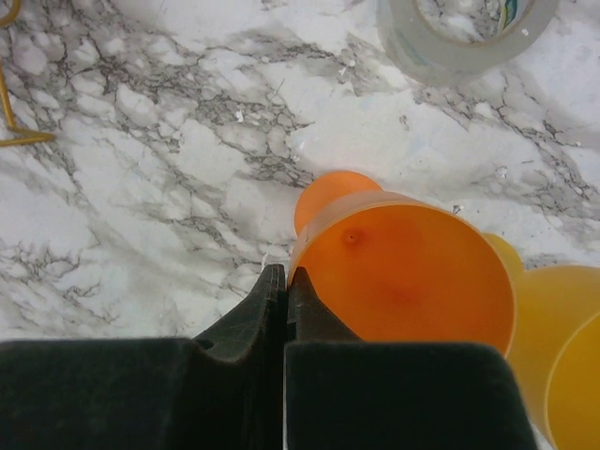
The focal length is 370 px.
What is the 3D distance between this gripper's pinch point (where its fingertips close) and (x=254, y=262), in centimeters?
15.8

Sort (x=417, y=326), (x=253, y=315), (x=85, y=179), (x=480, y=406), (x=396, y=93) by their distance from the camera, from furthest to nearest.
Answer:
(x=85, y=179) > (x=396, y=93) > (x=417, y=326) > (x=253, y=315) > (x=480, y=406)

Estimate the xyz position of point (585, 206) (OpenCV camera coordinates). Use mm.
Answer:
(222, -16, 285)

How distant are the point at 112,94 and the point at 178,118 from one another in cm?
5.7

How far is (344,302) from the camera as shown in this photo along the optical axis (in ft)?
0.600

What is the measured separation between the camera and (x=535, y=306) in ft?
0.521

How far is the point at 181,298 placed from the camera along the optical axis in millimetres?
310

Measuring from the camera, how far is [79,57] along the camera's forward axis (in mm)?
289

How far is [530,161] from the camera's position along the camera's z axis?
28.3 cm

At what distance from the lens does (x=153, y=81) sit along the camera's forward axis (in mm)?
289

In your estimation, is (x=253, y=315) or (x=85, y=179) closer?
(x=253, y=315)

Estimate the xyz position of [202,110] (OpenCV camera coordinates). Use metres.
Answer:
(-0.079, -0.093, 0.290)

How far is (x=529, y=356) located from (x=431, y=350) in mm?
146

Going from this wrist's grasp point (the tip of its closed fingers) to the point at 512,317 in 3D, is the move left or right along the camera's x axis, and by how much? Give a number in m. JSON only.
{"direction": "right", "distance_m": 0.083}

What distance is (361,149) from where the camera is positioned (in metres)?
0.288

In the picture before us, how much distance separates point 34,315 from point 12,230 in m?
0.077

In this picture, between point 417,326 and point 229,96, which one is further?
point 229,96

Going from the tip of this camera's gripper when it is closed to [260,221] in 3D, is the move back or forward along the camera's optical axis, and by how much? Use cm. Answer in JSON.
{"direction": "forward", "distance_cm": 15.0}

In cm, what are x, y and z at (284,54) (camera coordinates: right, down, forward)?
(-1.4, -13.3, 28.1)

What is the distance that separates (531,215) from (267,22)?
25.4 centimetres

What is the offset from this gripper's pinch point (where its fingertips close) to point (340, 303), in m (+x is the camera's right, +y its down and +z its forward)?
(0.025, 0.018, 0.033)

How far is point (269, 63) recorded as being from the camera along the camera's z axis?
0.283m

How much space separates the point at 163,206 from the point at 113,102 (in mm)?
92

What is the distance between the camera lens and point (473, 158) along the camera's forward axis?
284 mm

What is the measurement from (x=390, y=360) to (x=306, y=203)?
0.250m

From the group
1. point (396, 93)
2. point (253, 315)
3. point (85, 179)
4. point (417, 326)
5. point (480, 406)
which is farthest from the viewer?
point (85, 179)
